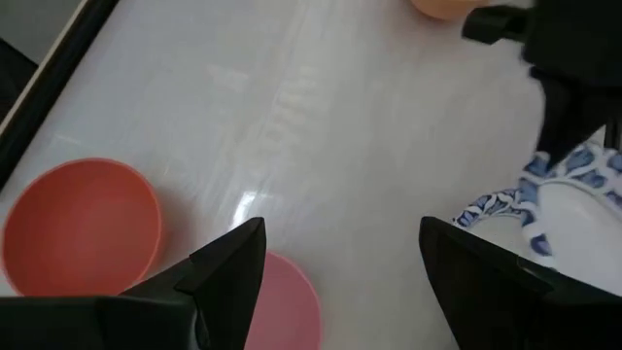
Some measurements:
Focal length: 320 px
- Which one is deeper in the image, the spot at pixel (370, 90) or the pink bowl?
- the spot at pixel (370, 90)
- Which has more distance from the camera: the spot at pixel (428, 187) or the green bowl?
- No green bowl in view, so I can't say.
